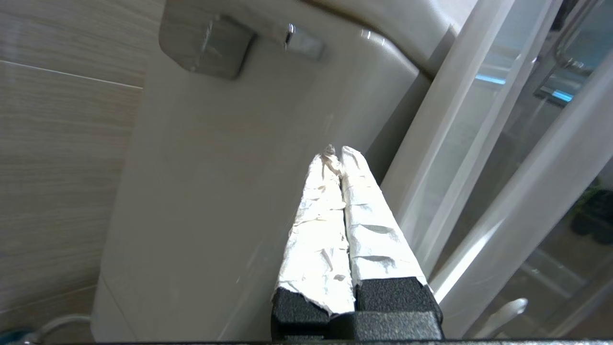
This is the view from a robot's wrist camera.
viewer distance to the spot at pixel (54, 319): 17.5 inches
